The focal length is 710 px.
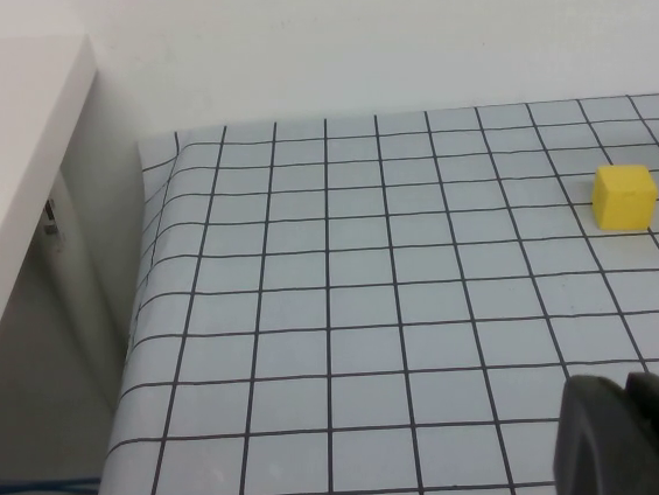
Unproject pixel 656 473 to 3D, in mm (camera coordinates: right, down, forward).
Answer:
(39, 27, 84)

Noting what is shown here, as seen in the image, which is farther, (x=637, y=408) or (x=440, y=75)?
(x=440, y=75)

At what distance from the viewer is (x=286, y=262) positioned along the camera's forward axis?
1.818 ft

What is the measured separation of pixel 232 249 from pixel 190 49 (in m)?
0.222

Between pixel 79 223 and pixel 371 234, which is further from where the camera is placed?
pixel 79 223

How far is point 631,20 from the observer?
2.197 ft

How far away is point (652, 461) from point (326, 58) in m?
0.634

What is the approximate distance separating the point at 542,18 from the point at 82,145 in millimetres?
472

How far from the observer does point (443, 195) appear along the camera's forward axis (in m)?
0.609

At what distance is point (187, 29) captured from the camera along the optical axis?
2.175 ft

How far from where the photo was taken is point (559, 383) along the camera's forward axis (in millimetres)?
447

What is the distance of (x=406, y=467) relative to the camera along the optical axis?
1.343ft

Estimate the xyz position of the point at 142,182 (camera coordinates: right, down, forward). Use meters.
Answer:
(-0.184, -0.064, 0.707)

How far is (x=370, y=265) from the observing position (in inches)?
21.44

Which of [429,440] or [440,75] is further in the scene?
[440,75]

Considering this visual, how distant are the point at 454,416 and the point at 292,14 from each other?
0.403m

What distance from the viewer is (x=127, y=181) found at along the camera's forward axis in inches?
30.24
